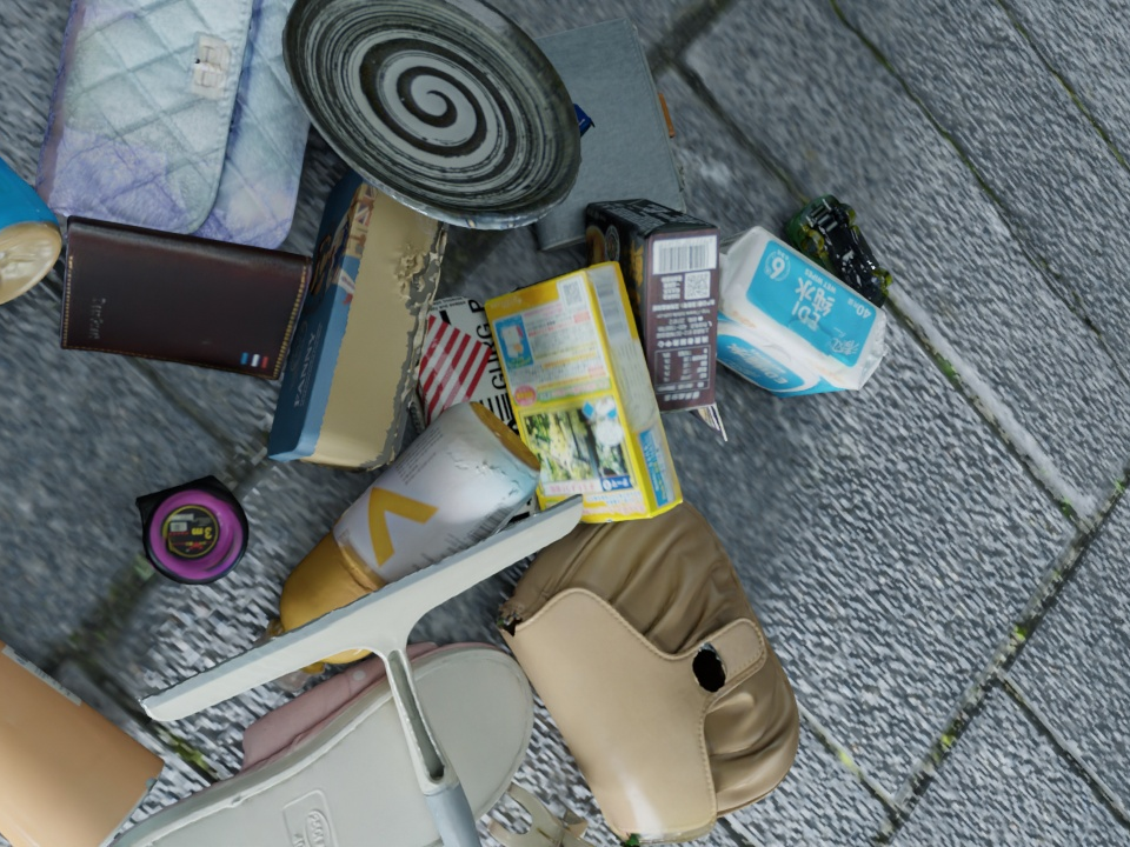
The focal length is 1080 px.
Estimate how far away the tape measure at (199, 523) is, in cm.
59.5
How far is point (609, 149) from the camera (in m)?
0.673
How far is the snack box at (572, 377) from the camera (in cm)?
61.3
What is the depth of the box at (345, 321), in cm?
60.5
